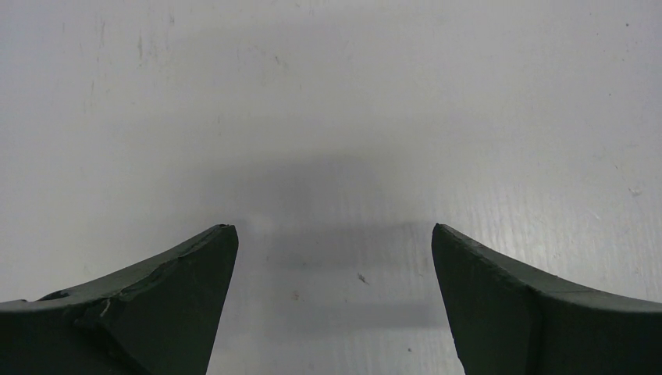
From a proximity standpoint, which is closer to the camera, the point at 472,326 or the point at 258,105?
the point at 472,326

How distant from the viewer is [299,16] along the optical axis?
19.7 centimetres

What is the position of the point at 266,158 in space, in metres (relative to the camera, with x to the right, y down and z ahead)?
(-0.038, -0.018, 0.190)

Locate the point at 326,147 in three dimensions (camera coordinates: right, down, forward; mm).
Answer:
(-5, -23, 185)

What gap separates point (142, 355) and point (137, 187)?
0.15 metres

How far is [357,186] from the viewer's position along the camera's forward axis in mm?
179

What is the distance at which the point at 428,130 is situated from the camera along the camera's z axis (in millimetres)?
176

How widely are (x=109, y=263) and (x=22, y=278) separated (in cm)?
6.3

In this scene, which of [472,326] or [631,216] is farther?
[631,216]

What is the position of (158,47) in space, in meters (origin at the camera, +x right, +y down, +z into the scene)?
(-0.112, -0.090, 0.211)

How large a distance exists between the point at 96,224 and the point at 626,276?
28.3 centimetres

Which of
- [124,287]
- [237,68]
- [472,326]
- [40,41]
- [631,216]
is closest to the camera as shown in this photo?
[124,287]

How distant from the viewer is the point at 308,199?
18.3 centimetres

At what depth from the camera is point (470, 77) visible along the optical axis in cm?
17.6

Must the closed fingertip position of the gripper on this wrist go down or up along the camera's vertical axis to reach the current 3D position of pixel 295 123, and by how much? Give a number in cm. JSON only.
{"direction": "up", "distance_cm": 5.6}

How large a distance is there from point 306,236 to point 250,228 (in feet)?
0.11

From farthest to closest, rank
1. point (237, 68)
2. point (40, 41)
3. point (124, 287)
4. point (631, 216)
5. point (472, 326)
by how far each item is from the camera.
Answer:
point (40, 41)
point (237, 68)
point (631, 216)
point (472, 326)
point (124, 287)

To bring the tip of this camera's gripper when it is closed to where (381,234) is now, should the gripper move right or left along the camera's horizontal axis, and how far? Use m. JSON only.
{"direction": "right", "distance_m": 0.025}

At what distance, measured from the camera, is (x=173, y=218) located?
19.5 centimetres

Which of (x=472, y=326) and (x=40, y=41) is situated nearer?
(x=472, y=326)

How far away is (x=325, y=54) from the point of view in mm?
191

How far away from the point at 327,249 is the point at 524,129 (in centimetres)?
11.7

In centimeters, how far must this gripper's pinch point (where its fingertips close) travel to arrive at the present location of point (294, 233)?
3.8

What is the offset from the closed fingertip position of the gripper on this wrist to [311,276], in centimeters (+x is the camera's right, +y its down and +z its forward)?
(-1.1, 2.7, 2.8)

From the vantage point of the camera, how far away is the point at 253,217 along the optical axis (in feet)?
0.61

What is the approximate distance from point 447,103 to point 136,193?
18.6 cm

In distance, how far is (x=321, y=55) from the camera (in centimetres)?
19.2
